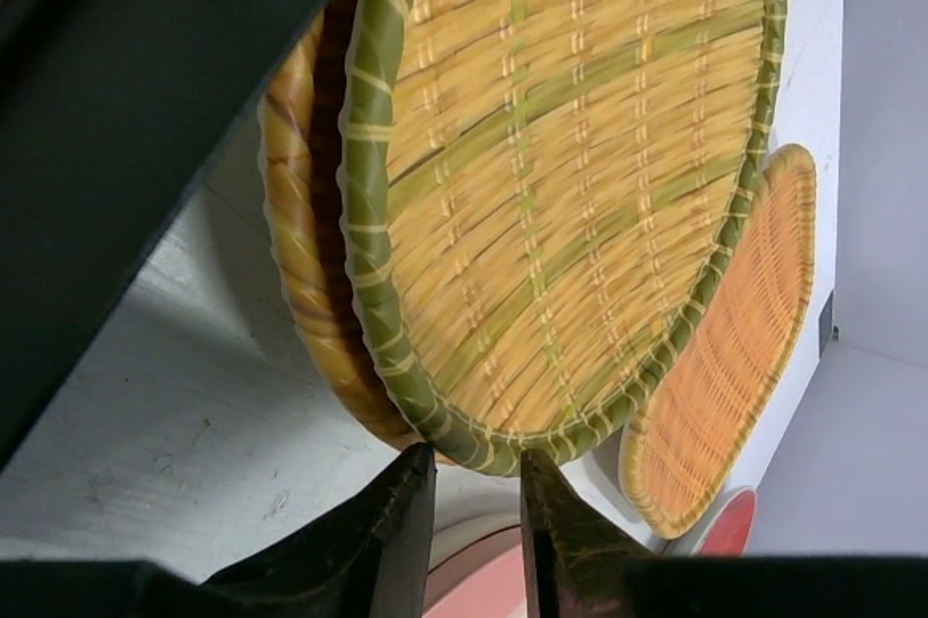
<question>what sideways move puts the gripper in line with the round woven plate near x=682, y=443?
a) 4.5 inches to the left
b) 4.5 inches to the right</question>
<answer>b</answer>
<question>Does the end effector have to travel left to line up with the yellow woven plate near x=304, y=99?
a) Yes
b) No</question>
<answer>a</answer>
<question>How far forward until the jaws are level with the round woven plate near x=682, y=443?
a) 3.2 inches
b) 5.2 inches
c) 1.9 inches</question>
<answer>b</answer>
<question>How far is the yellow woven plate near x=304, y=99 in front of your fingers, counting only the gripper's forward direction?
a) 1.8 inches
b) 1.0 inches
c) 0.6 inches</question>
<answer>c</answer>
